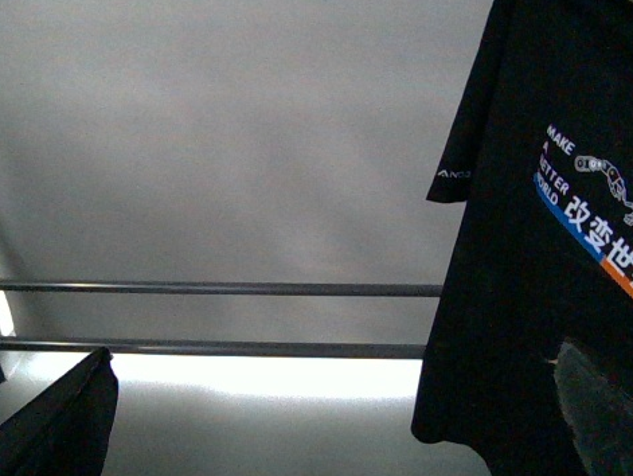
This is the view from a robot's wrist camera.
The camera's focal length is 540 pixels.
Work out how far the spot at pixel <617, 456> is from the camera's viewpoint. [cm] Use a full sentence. Along the camera's viewing axis, the spot at pixel <617, 456> is 8.7 cm out.
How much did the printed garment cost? I can't tell the garment's price from the photo.
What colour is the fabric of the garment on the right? Black
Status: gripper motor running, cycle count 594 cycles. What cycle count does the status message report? The status message reports 594 cycles.
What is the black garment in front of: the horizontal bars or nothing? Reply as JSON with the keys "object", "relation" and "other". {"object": "black garment", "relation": "in front of", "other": "horizontal bars"}
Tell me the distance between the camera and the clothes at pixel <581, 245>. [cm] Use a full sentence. Looking through the camera, the clothes at pixel <581, 245> are about 57.7 cm away.
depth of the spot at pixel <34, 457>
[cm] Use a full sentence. Measured from the camera, the spot at pixel <34, 457> is 7.0 cm away.
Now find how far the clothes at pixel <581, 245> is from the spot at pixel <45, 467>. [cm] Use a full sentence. The actual distance between the spot at pixel <45, 467> and the clothes at pixel <581, 245> is close to 59.5 cm.
